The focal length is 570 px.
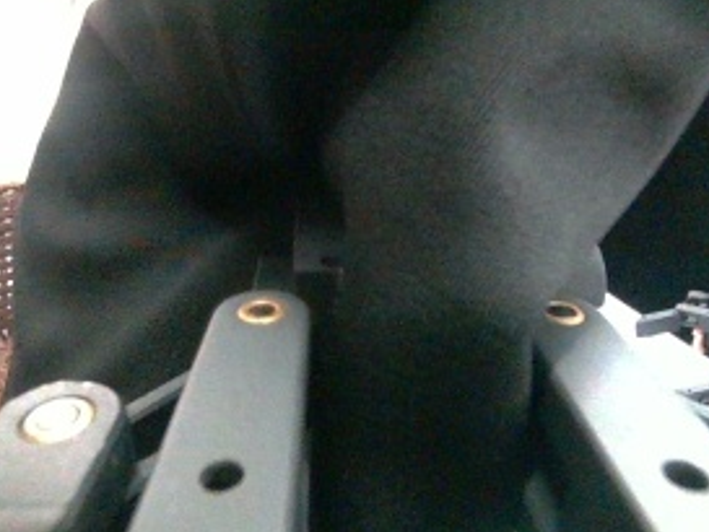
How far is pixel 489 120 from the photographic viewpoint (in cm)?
6.9

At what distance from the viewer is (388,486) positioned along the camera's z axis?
7.8cm

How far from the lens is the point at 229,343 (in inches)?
2.84

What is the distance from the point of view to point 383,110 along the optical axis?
0.244ft

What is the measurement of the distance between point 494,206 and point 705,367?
69.0 centimetres

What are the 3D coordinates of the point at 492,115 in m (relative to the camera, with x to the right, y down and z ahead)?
(0.017, -0.018, 0.069)

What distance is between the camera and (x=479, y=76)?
6.9 cm

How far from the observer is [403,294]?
0.07m

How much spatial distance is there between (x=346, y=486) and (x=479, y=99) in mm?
55

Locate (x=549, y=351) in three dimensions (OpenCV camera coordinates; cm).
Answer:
(2.6, 1.1, 7.4)

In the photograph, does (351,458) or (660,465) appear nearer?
(660,465)

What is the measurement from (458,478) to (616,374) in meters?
0.03

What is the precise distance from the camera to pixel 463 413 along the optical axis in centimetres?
7.4

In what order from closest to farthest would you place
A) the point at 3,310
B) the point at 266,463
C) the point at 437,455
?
1. the point at 266,463
2. the point at 437,455
3. the point at 3,310

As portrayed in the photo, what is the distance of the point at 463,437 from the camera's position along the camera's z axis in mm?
75

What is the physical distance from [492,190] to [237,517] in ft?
0.15

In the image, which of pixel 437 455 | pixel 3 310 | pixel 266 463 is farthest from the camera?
pixel 3 310

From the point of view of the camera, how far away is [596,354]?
0.07 metres

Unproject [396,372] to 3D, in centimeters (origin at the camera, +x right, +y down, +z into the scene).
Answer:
(0.5, 1.4, 7.4)

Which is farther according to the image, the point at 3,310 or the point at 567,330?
the point at 3,310

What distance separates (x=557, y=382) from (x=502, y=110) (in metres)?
0.03

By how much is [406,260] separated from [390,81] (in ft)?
0.08

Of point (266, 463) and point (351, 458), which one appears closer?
point (266, 463)
